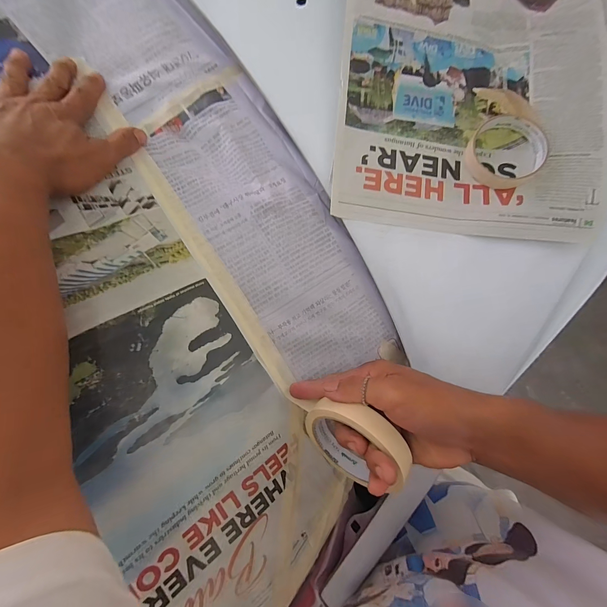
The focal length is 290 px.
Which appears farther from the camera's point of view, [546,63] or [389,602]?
[546,63]

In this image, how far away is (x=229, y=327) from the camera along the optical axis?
0.938 feet

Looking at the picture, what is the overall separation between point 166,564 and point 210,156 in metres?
0.38

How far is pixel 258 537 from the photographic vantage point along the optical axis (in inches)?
9.81

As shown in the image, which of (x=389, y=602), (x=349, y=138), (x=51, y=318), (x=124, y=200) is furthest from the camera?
(x=349, y=138)

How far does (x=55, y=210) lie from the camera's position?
10.09 inches

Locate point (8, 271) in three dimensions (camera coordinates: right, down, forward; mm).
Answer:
(-175, -19, 174)

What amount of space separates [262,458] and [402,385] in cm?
14.4

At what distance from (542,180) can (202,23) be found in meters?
0.43

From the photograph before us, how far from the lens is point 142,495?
0.22 meters

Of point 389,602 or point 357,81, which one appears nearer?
point 389,602

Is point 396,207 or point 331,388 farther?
point 396,207

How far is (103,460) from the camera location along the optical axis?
21.3cm

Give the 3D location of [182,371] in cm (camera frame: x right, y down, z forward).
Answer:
(-10.7, 6.0, 25.7)

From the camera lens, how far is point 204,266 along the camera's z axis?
0.29 metres

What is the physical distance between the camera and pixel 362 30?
338 mm

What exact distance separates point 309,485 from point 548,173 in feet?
1.40

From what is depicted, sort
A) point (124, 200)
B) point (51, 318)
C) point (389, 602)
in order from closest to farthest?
point (51, 318) → point (389, 602) → point (124, 200)

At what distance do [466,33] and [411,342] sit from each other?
15.01 inches

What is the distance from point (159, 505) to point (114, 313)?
0.16m

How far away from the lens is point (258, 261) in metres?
0.30

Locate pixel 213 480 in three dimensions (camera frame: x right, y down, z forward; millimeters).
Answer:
(-77, 150, 248)

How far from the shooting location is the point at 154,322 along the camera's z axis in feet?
0.84
